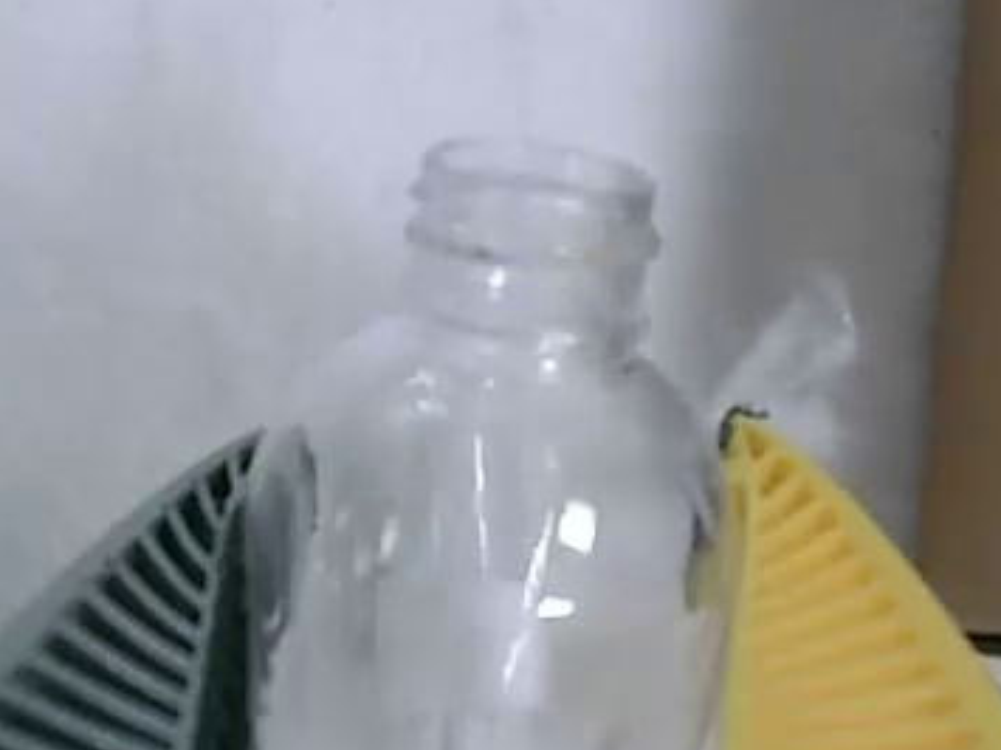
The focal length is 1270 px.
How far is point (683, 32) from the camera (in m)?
0.221
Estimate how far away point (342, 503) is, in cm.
11.2
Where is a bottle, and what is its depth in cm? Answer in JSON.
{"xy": [401, 568], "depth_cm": 10.9}
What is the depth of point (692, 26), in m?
0.222
